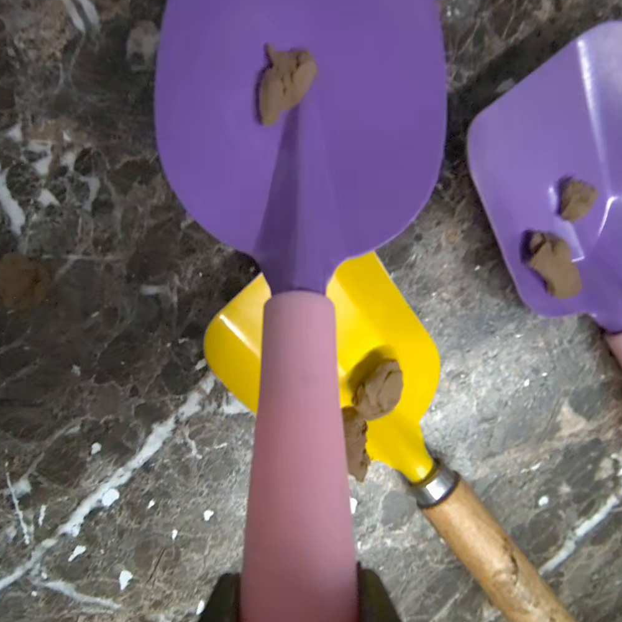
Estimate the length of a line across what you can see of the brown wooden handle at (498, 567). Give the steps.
Physical size ≈ 2.1 cm
Endpoints: (478, 584), (521, 551)
Apparent size = sqrt((521 - 478)^2 + (584 - 551)^2) = 54 px
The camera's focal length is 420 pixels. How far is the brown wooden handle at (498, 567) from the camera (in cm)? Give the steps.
Distance from the camera = focal length * physical size / apparent size = 420 * 2.1 / 54 = 16.3 cm
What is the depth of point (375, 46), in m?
0.105
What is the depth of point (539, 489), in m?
0.188
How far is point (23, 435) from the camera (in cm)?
16.9
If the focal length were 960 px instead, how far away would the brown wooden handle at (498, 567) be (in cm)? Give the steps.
Distance from the camera = focal length * physical size / apparent size = 960 * 2.1 / 54 = 37.3 cm
